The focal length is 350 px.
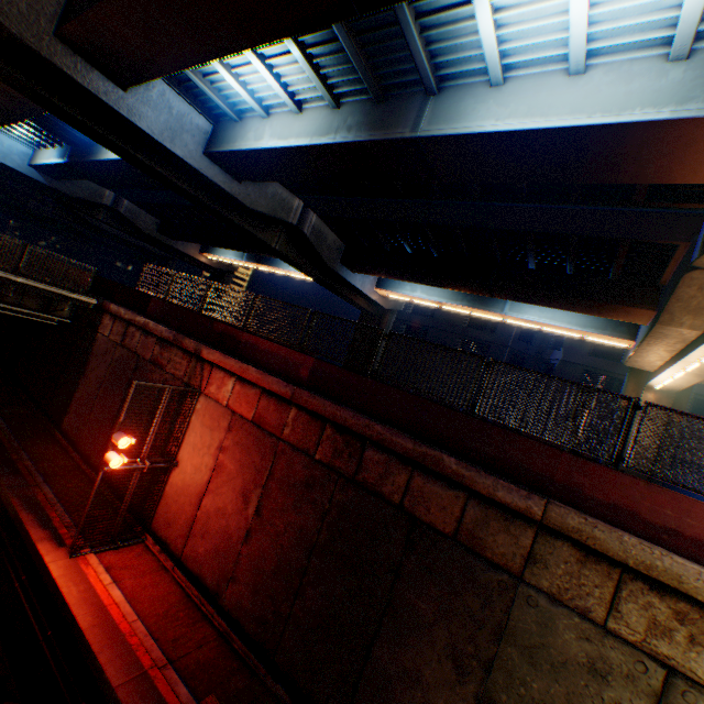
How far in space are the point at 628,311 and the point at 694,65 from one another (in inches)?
463

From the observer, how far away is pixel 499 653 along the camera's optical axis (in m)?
6.02

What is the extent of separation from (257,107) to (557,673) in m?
17.4

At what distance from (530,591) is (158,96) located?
62.5ft

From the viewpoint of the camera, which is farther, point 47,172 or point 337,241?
point 47,172

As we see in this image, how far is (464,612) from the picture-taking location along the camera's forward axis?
6402 millimetres

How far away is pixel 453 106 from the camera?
941 cm

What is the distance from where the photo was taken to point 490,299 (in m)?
24.4

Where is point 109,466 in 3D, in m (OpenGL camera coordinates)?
(-6.55, -3.10, -9.50)

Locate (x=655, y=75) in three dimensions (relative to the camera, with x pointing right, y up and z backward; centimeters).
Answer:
(612, 559, -711)

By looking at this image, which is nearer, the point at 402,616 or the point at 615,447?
the point at 615,447

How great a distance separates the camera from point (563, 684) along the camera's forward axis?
217 inches

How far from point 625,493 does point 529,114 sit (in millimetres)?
8288

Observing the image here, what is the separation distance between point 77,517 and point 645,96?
59.6ft

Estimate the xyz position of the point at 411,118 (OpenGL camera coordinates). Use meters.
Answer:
(1.71, 6.67, -10.04)

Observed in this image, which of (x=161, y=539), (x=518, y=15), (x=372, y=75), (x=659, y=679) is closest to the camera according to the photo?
(x=659, y=679)

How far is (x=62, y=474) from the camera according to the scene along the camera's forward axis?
42.1 ft

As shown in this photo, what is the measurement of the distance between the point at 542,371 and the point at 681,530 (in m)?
36.1

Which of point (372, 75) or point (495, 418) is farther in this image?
point (372, 75)

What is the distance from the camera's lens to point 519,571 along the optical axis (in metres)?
6.09

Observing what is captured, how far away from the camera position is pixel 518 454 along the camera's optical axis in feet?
21.8

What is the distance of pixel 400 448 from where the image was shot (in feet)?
24.4

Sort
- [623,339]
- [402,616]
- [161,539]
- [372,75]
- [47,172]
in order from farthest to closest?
[47,172], [623,339], [161,539], [372,75], [402,616]
